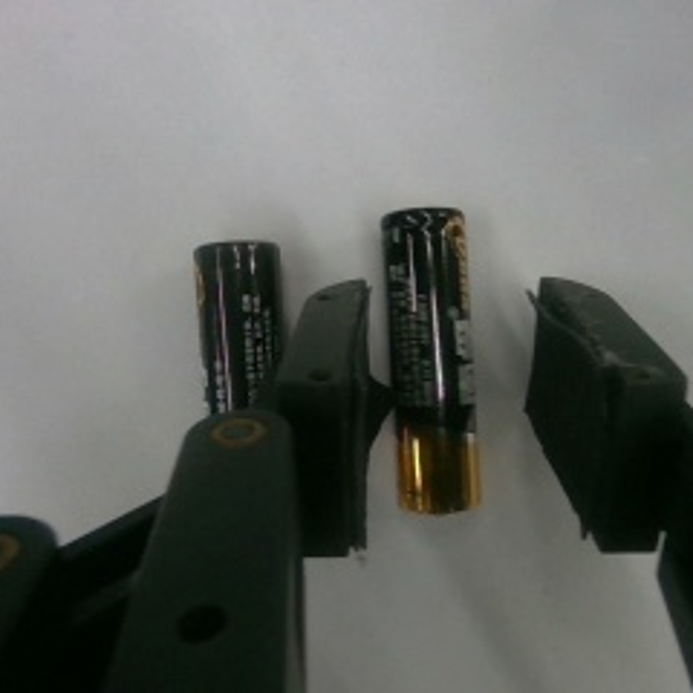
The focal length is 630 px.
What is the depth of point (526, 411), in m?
0.111
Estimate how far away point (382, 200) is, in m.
0.112
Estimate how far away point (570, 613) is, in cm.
11.4
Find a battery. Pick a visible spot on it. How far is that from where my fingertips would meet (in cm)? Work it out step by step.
Where the fingertips would meet: at (455, 382), depth ≈ 11.2 cm
Battery: at (423, 232), depth ≈ 9.9 cm
Forward = object depth - fingertip depth = 9.9 - 11.2 = -1.3 cm
Right of the fingertips ≈ -0.6 cm
Down from the fingertips ≈ -2.4 cm
Total distance = √(forward² + right² + down²) = √((-1.3)² + (-0.6)² + (-2.4)²) = 2.8 cm
